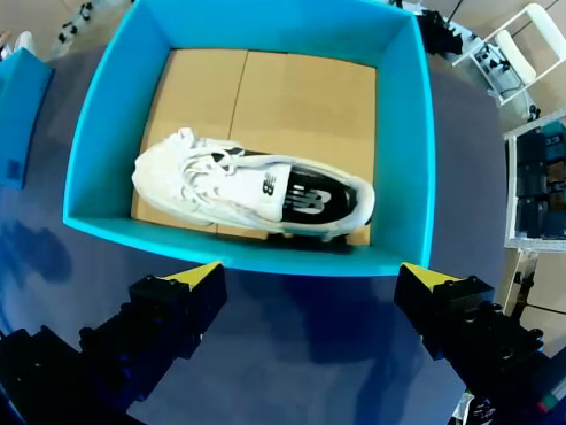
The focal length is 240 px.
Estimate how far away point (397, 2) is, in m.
1.277
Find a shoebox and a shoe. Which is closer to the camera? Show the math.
Shoebox: at (310, 25), depth ≈ 28.2 cm
Shoe: at (202, 180), depth ≈ 22.5 cm
Depths: 22.5 < 28.2
Answer: shoe
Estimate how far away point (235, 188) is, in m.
0.219
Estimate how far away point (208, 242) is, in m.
0.217
